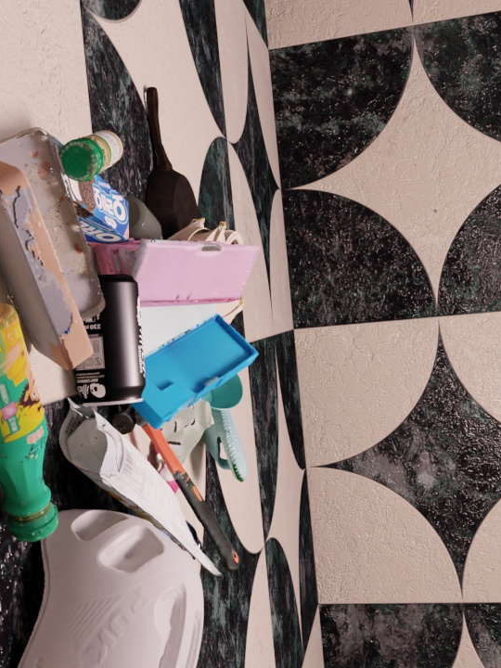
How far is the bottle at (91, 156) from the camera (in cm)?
87.8
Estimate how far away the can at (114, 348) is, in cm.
98.3
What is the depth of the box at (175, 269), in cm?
112.5
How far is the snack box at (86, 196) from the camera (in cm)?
94.0
